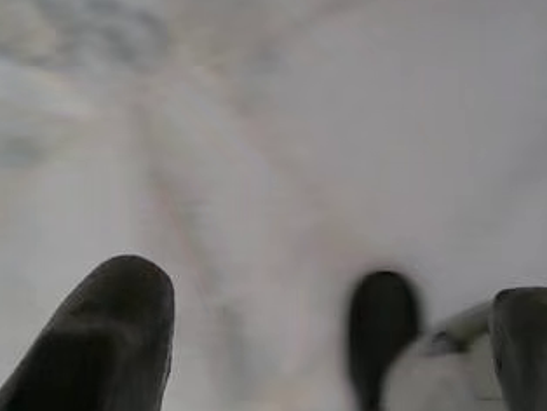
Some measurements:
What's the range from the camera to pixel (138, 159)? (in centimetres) roughly 65.7 cm
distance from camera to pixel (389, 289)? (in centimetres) roughly 61.0 cm
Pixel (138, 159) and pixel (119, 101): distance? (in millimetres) roughly 56 mm
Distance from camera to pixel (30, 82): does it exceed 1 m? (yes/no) no
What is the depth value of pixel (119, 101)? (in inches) roughly 26.1 in
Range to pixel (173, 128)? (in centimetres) roughly 65.6 cm
